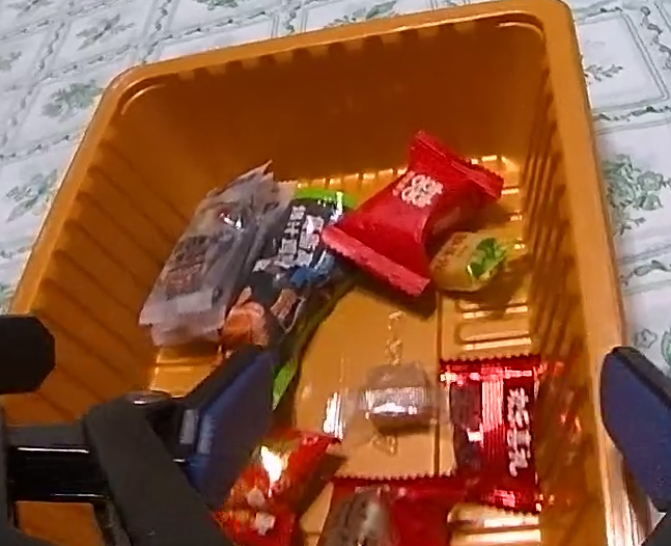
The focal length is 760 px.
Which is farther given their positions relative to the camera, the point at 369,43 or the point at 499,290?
the point at 369,43

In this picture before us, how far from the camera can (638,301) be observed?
27.2 cm

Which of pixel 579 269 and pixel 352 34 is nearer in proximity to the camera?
pixel 579 269

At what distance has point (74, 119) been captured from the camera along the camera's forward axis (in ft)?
1.542

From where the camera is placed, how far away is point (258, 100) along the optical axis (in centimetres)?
34.6

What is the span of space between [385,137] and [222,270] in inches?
3.87

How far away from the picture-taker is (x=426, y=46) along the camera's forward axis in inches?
12.46

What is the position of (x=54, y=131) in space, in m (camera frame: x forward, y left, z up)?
(0.469, 0.182, 0.085)

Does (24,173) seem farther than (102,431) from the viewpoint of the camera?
Yes

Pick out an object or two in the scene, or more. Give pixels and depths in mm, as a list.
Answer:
- dark red candy [494,431]: 242 mm
- bright red candy [414,213]: 296 mm
- orange tray [575,123]: 250 mm

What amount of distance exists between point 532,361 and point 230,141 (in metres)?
0.182

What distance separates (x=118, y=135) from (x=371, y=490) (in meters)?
0.201

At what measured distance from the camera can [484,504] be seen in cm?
24.2

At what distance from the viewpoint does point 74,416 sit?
11.00 inches

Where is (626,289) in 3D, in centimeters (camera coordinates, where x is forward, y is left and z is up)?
(27.7, -10.8, -0.8)

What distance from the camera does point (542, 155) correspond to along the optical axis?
0.913 feet

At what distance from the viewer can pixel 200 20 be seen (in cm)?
50.6

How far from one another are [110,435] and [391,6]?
1.319 ft
